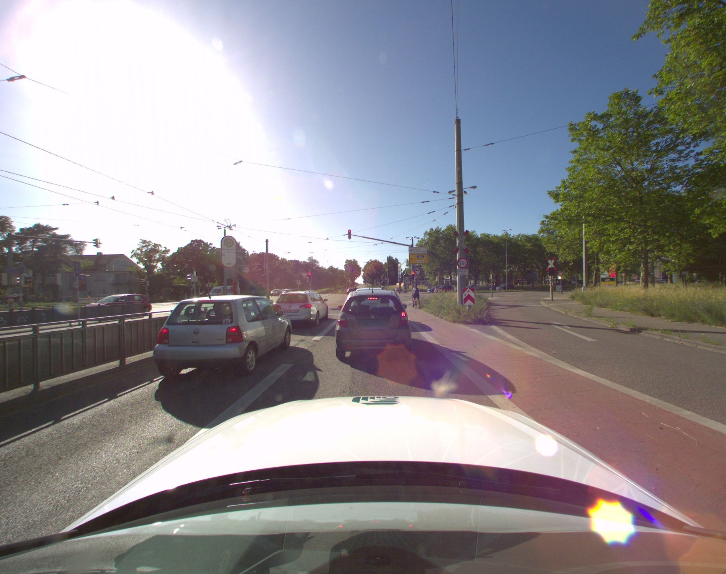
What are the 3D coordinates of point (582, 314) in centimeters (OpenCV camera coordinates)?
(1121, 136, 1417)

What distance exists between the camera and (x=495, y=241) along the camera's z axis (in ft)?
257

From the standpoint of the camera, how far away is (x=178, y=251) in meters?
64.8

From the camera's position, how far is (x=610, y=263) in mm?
21926

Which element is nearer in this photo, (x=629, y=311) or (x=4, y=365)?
(x=4, y=365)

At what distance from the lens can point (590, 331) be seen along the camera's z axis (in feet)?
31.2

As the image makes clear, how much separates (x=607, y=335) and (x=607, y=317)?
12.6ft

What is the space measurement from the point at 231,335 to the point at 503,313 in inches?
597

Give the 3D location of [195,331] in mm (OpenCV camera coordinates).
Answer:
(-2872, 761, 4999)

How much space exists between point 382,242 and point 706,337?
20369mm

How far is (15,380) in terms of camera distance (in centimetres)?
416

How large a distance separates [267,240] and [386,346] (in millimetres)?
10764

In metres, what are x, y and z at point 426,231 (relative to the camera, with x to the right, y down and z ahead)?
(17.38, -14.75, 76.20)

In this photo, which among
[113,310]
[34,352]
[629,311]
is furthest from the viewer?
[113,310]

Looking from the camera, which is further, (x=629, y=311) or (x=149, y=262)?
(x=149, y=262)

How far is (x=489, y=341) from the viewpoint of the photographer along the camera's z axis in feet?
26.4

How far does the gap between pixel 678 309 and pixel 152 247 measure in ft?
268

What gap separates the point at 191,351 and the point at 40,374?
202 centimetres

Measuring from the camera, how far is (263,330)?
5792 mm

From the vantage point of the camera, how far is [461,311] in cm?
1289

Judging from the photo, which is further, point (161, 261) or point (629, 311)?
point (161, 261)

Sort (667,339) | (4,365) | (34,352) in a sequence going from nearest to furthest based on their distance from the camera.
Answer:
(4,365) → (34,352) → (667,339)

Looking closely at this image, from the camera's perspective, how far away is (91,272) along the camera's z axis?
66513 millimetres
